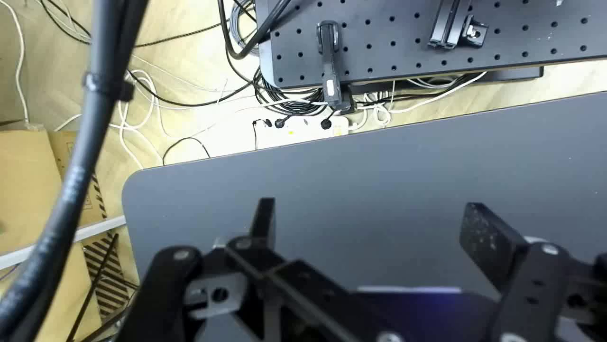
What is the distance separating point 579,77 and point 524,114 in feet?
3.331

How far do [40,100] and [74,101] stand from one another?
224mm

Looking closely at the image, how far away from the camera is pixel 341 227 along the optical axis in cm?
53.0

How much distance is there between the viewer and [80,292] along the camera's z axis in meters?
1.400

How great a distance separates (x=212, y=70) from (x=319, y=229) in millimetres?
1294

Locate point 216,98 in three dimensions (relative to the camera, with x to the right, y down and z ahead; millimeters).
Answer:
(-416, -347, 1629)

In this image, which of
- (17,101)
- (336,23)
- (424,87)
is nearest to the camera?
(336,23)

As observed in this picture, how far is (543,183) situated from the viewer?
45.9 centimetres

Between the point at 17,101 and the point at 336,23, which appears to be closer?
the point at 336,23

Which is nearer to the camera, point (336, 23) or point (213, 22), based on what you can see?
point (336, 23)

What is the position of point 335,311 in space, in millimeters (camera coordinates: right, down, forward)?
(7, 31, 79)

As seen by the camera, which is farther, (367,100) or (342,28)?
(367,100)

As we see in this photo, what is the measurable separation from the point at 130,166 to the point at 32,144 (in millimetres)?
407

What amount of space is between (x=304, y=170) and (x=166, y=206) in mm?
251

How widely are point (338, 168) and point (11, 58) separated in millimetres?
2230

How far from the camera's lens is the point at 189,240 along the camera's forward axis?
1.942 ft

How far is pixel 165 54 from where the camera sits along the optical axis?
1.656m

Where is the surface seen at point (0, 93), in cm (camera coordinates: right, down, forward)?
(-169.8, -43.9, 193.9)

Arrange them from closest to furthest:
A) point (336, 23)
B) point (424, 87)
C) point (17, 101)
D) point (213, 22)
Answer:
point (336, 23) < point (424, 87) < point (213, 22) < point (17, 101)

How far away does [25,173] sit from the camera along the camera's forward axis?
1.452m

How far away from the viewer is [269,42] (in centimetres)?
50.6

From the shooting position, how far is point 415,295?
9.6 centimetres

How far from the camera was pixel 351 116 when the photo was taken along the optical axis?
1408 millimetres
